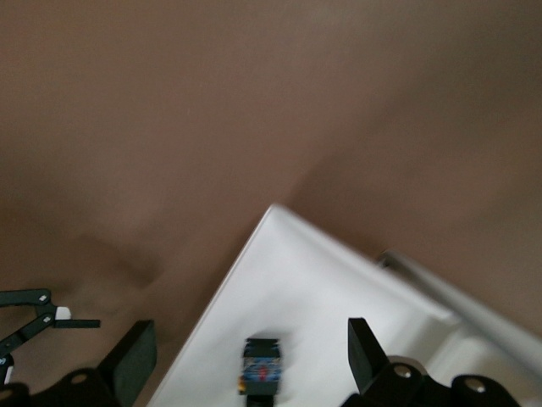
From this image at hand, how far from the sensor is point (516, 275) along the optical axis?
41.2 cm

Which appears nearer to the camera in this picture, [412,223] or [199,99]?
[199,99]

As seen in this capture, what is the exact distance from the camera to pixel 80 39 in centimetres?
32.0

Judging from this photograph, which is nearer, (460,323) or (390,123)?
(460,323)

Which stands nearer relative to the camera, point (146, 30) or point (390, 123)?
point (146, 30)

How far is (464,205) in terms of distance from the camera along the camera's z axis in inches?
15.19

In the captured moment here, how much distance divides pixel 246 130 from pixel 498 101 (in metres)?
0.28

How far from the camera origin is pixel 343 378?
363 millimetres

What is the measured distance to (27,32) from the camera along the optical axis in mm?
314

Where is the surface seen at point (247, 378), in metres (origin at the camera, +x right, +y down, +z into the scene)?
(-0.025, 0.169, 0.316)

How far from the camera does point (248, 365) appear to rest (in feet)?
1.04

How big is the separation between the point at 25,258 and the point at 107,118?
18.3 cm

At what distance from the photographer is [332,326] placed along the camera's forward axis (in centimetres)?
34.7

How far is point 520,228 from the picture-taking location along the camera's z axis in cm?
39.8

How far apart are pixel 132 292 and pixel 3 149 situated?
201 millimetres

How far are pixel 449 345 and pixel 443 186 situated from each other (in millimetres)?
183

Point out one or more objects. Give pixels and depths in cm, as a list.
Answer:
- drawer floor (322, 288): 33.4 cm
- button (262, 377): 31.8 cm

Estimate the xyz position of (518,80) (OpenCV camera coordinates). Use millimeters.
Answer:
(271, -136, 357)
